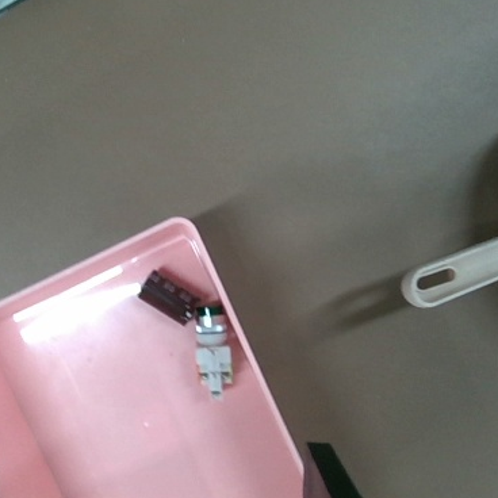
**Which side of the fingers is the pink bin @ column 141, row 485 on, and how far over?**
3.0 cm left

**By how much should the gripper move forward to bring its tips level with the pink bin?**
about 32.6 cm

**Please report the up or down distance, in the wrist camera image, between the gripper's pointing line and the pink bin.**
16.9 cm down

